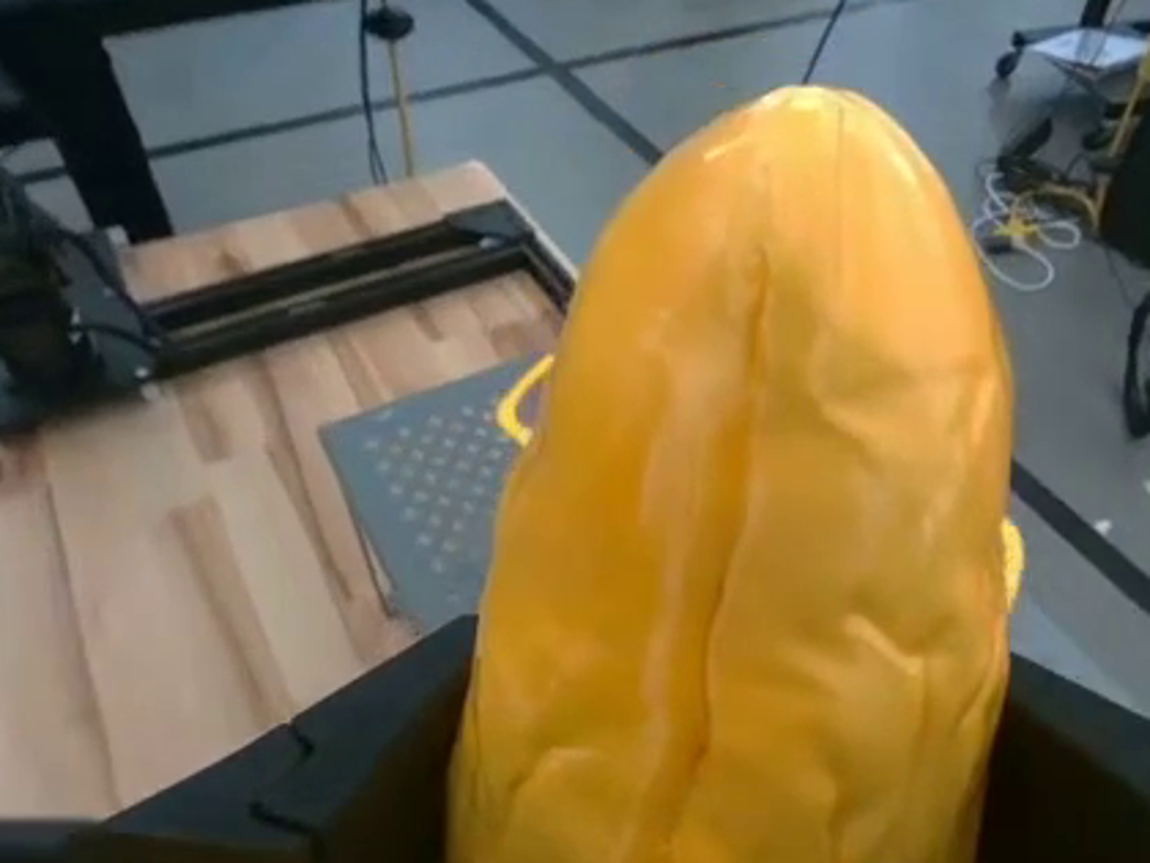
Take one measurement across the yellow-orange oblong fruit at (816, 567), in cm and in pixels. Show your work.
True size ≈ 4.3 cm
Edge pixels: (498, 510), (1002, 601)
Apparent size = sqrt((1002 - 498)^2 + (601 - 510)^2) = 512 px
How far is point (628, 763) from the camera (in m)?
0.067
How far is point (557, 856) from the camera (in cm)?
6.8
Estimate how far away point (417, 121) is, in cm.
271.3
